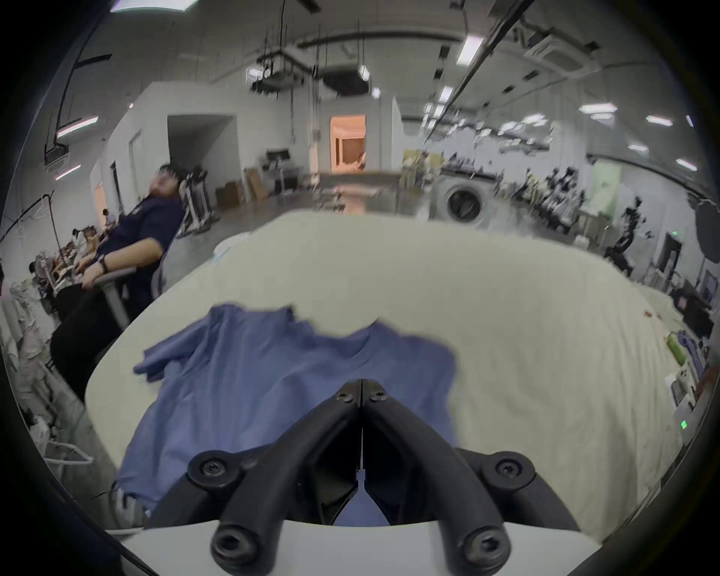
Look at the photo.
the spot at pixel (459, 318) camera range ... 36.1 centimeters
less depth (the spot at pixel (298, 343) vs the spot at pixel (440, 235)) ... The spot at pixel (298, 343)
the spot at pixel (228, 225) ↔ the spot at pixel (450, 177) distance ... 325.2 centimeters
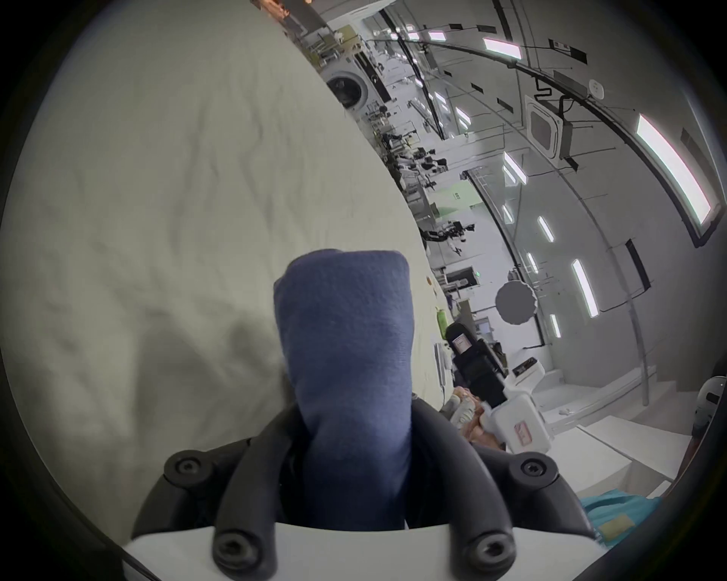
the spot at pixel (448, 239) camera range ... 457.4 centimeters
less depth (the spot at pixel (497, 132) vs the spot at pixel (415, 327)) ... The spot at pixel (415, 327)
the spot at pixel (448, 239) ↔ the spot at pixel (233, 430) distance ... 506.8 centimeters
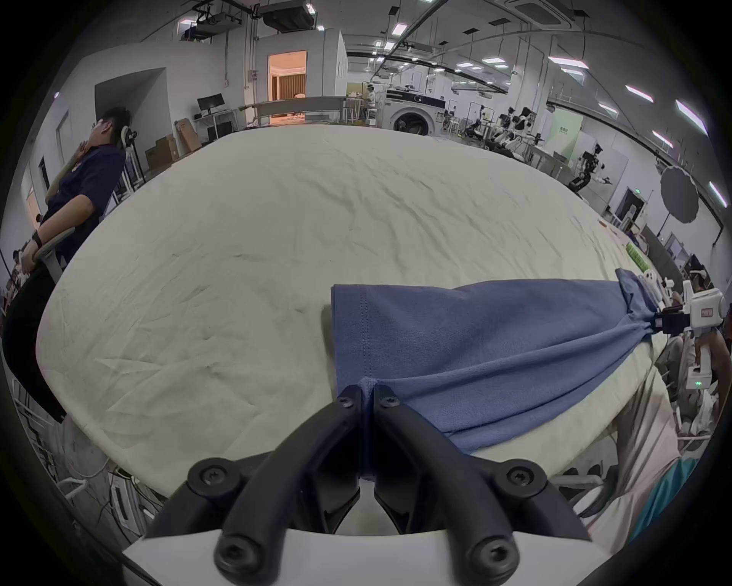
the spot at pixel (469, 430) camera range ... 13.9 centimeters
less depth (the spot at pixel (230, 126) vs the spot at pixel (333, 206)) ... The spot at pixel (333, 206)
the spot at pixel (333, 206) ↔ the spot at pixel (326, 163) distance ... 18.0 centimeters
